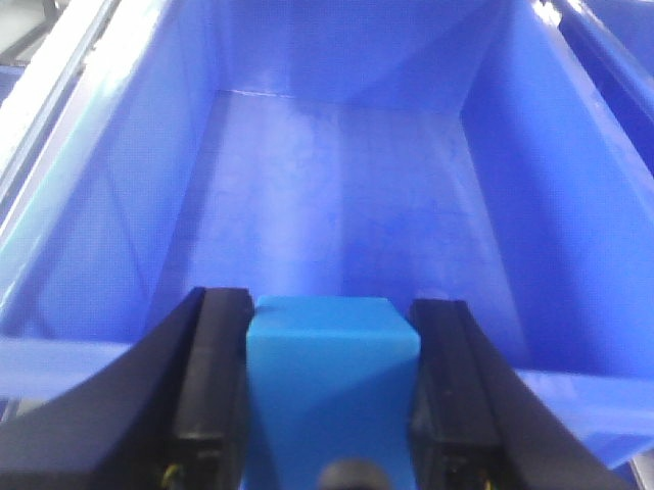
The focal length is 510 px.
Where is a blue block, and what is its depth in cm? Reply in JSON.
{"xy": [332, 361], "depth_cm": 9.7}
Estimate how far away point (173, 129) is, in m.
0.438
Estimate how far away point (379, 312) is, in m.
0.110
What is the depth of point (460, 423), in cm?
7.6
